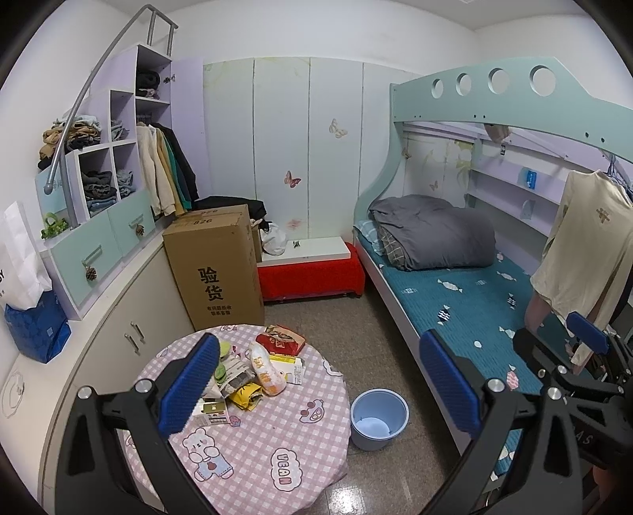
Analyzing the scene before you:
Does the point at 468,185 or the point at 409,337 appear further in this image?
the point at 468,185

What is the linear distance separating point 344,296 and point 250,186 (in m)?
1.136

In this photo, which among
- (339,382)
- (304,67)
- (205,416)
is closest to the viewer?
(205,416)

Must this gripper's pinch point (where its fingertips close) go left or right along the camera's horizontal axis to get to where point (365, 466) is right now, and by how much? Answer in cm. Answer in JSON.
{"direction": "right", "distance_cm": 21.0}

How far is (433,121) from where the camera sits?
108.9 cm

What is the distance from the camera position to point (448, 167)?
1819mm

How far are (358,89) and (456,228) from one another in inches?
48.20

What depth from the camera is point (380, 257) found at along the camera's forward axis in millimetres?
1615

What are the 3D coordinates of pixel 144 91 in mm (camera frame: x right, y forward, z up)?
(-1094, 926, 1089)

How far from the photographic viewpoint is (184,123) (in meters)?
1.313

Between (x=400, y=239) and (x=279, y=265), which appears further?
(x=279, y=265)

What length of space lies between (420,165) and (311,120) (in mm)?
959

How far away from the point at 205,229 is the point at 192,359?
1140 millimetres

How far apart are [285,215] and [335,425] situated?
1.643m

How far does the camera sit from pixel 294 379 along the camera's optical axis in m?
0.522

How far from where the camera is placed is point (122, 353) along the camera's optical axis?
66.8cm

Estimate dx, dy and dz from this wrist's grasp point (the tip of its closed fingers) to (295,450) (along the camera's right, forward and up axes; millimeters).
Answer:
(-46, 247, -332)

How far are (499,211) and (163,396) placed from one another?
7.587ft

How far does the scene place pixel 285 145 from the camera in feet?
5.274

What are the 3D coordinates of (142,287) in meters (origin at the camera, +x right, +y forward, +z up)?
(-0.803, 0.892, -0.099)

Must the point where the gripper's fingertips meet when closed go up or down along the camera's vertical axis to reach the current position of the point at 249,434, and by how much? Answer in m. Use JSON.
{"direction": "down", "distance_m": 0.319}

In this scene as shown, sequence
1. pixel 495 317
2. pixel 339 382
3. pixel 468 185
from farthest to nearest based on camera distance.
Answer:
pixel 468 185, pixel 495 317, pixel 339 382

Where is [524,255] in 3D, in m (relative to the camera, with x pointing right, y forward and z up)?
(1.613, 1.405, 0.075)

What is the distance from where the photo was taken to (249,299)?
135.1 centimetres

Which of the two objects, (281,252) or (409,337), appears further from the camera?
(281,252)

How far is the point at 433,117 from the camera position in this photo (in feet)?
3.499

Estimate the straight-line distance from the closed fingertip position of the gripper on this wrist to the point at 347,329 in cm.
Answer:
156.8
